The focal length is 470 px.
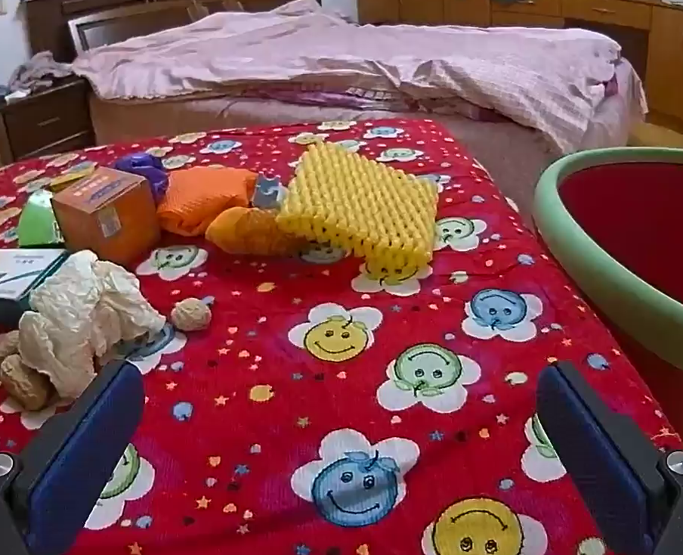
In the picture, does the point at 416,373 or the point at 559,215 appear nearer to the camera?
the point at 416,373

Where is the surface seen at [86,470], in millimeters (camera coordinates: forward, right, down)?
(79, -51, 40)

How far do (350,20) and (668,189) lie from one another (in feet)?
11.393

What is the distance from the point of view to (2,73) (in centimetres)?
156.9

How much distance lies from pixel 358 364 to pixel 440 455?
53 millimetres

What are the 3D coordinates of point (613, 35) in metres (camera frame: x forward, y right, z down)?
(2.343, 1.774, -1.510)

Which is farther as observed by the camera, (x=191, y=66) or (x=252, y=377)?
(x=191, y=66)

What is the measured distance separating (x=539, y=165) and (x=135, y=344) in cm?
74.5

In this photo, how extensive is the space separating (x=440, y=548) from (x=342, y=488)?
0.117 ft

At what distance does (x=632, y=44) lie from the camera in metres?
2.283

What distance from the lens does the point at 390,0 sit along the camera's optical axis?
10.398ft

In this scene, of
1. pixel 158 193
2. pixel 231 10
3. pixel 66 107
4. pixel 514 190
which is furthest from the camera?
pixel 231 10

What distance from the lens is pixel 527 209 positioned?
79.0 cm

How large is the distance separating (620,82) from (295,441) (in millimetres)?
1666

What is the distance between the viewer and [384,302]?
0.699ft

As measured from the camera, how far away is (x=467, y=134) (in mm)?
822

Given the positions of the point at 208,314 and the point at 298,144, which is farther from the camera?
the point at 298,144

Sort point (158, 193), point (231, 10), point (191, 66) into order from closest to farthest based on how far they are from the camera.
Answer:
point (158, 193)
point (191, 66)
point (231, 10)

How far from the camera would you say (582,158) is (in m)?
0.314

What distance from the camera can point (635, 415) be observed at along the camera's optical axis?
140 mm

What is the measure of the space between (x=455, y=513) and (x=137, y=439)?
11.1 centimetres

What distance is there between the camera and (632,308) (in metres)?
0.187

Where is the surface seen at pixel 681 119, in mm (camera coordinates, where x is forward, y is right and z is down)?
(2180, 2086, -901)
